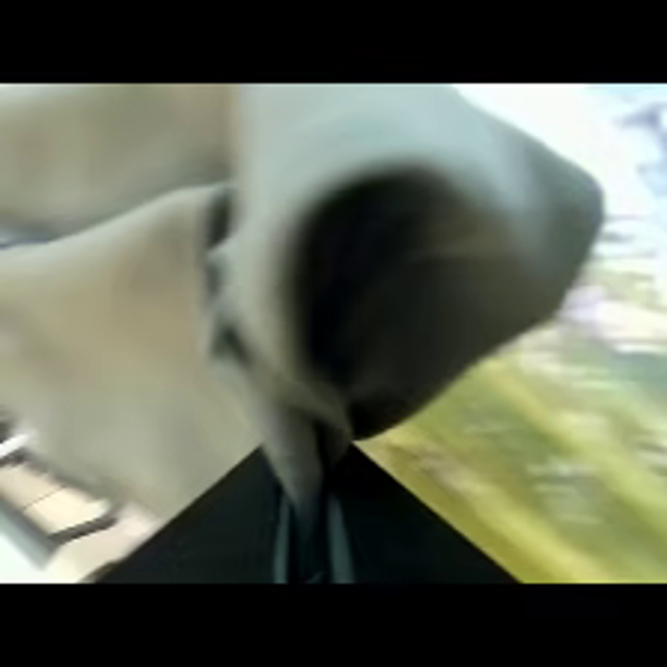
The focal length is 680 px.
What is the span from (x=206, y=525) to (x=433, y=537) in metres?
0.037

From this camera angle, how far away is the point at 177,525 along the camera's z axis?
11.0 cm

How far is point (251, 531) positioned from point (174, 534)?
1.3 cm

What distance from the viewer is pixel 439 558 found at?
0.102m

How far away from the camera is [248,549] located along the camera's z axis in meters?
0.104

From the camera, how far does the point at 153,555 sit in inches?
4.04

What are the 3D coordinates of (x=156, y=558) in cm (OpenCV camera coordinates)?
(-2.0, 2.8, 10.2)

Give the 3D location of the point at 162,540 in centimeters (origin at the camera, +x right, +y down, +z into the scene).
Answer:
(-2.0, 2.7, 10.8)

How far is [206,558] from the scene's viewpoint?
0.101 metres

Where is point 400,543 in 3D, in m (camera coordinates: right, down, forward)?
(0.017, 0.027, 0.107)

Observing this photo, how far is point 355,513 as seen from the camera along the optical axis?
0.386ft

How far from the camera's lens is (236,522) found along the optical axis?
0.371 ft

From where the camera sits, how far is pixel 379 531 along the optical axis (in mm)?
112

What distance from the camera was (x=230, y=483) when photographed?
13.0cm
